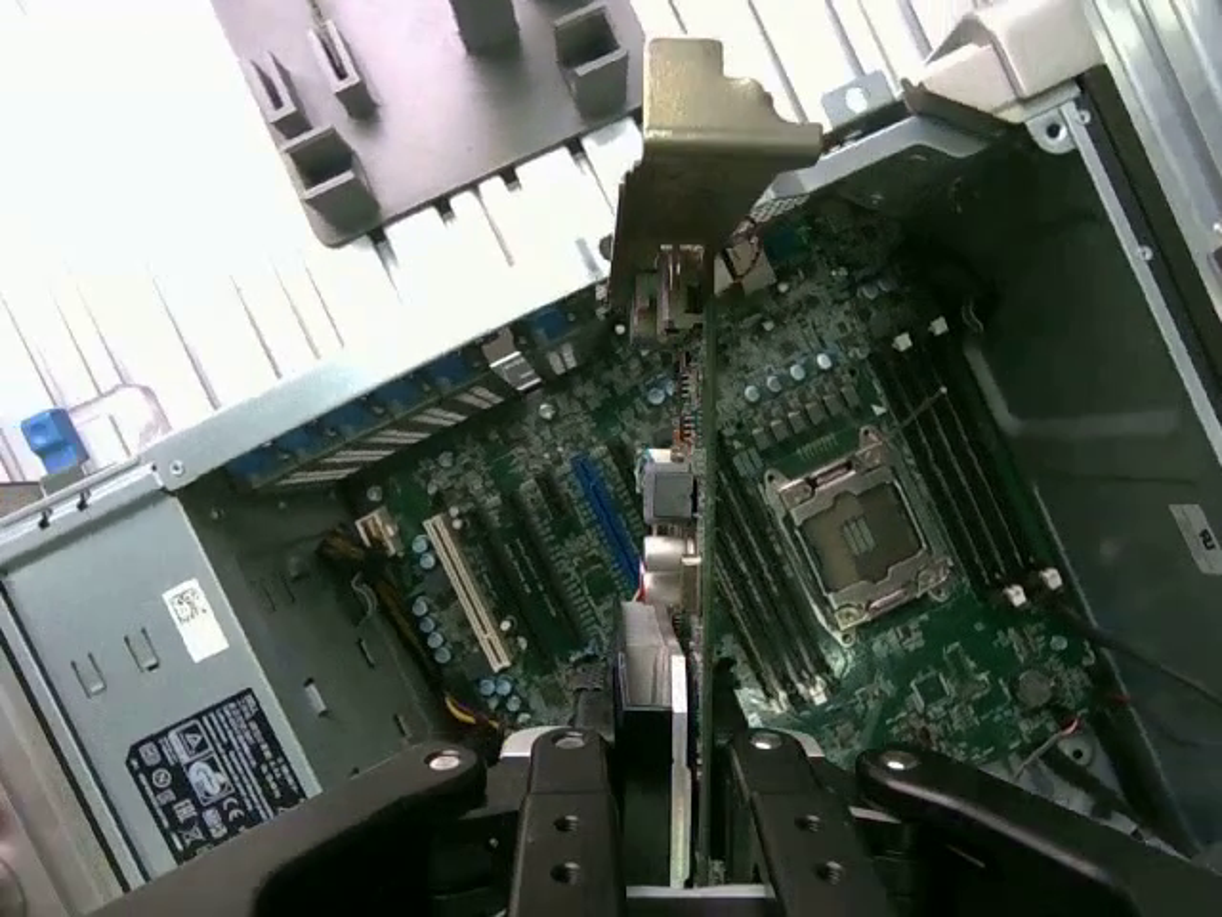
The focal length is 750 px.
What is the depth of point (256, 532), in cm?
29.0
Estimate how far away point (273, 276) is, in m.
0.413
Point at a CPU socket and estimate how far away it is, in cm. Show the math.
Pixel: (846, 516)
Edges: (820, 468), (894, 608)
Size in pixels = √((894 − 820)² + (608 − 468)²) = 158 px
Physical size ≈ 8.4 cm
Depth = focal length × physical size ÷ size in pixels = 750 × 8.4 ÷ 158 = 39.9 cm
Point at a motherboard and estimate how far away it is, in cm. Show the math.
Pixel: (888, 583)
Edges: (428, 665), (1005, 453)
Size in pixels = √((1005 − 428)² + (665 − 453)²) = 615 px
Physical size ≈ 32.4 cm
Depth = focal length × physical size ÷ size in pixels = 750 × 32.4 ÷ 615 = 39.5 cm
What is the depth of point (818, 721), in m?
0.398
